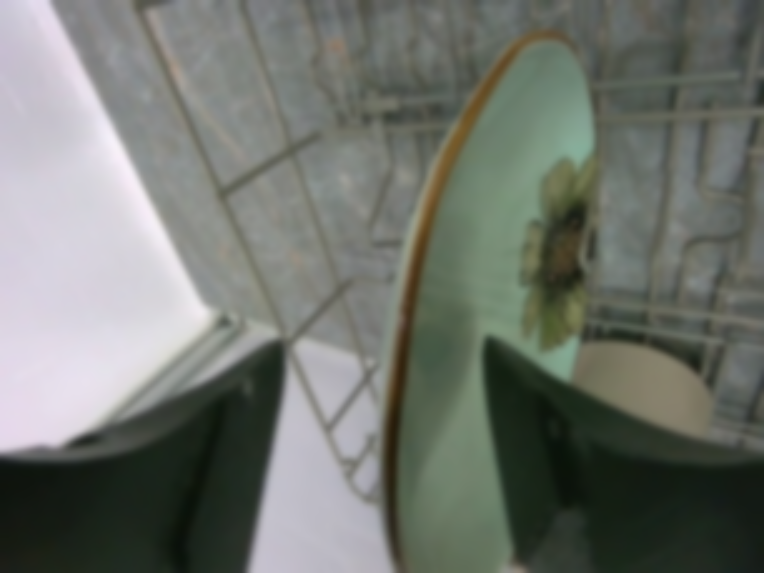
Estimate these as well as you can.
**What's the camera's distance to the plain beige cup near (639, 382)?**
approx. 241 mm

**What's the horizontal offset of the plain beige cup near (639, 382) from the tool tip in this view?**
right by 132 mm

